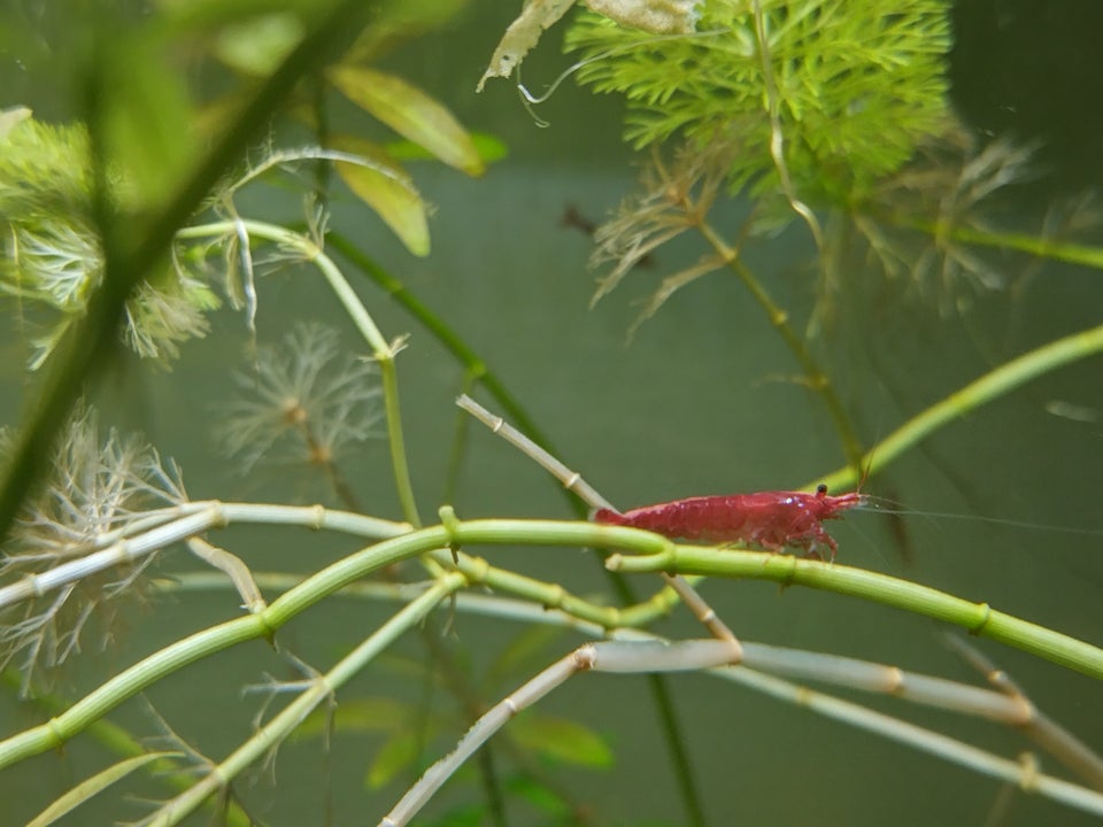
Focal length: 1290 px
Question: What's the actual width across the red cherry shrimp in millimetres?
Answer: From the image, the width of the red cherry shrimp is estimated at 4 millimetres.

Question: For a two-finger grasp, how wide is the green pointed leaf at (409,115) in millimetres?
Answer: The width across the green pointed leaf at (409,115) works out to 5 millimetres.

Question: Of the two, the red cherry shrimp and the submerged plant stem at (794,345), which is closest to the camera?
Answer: Out of the red cherry shrimp and the submerged plant stem at (794,345), closest to the camera is the red cherry shrimp.

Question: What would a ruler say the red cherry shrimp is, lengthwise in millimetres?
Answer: At full length, the red cherry shrimp measures close to 24 millimetres.

